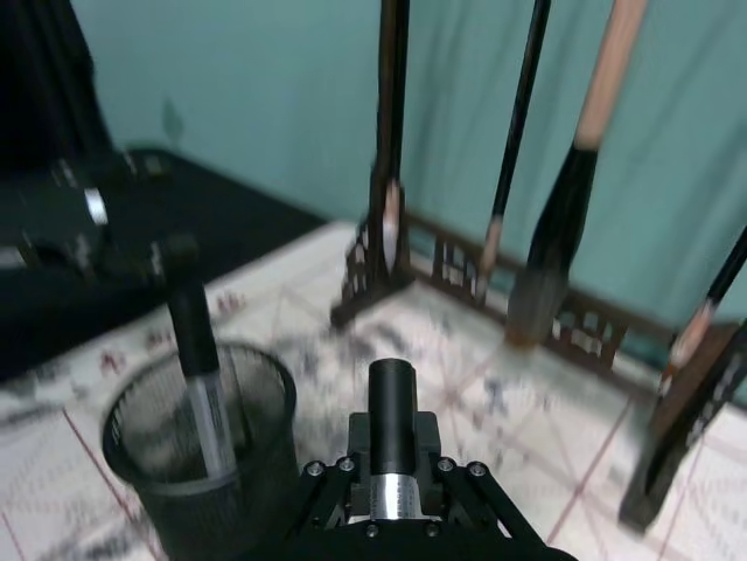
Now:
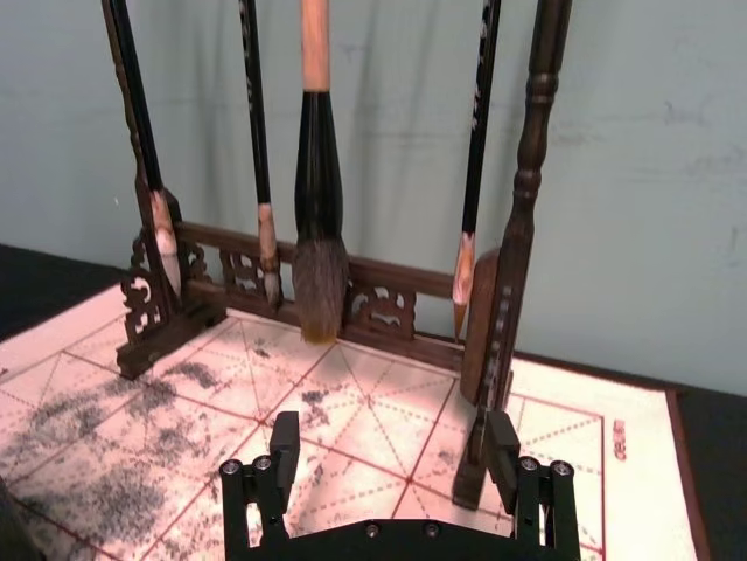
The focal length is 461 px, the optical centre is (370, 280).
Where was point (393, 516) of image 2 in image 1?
[563, 520]
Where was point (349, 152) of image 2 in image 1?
hidden
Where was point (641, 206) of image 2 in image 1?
out of view
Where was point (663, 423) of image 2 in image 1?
out of view
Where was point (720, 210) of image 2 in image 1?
out of view
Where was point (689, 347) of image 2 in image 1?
out of view
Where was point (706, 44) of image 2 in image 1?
out of view
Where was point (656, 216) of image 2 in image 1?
out of view
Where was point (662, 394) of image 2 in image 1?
out of view
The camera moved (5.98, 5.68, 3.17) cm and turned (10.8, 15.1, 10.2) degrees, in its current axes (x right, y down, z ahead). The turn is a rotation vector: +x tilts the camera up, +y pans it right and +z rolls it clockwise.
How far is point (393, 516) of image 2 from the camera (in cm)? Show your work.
Match in image 1: (563, 520)
Lens distortion: small
Without the rotation = (563, 520) rotated by (-10.8, -15.1, -10.2) degrees = (492, 585)
Disparity in x = 492 - 393 = 99 px
Pixels from centre = 492 - 370 = 122 px
Depth = (focal length * move right - pixels from centre * move ahead) / disparity = (461 * 5.98 - 122 * 3.17) / 99 = (2756.78 - 386.74) / 99 = 2370.04 / 99 = 23.9 cm
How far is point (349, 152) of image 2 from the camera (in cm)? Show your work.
Match in image 1: hidden, so can't triangulate
Depth ~ 36.1 cm
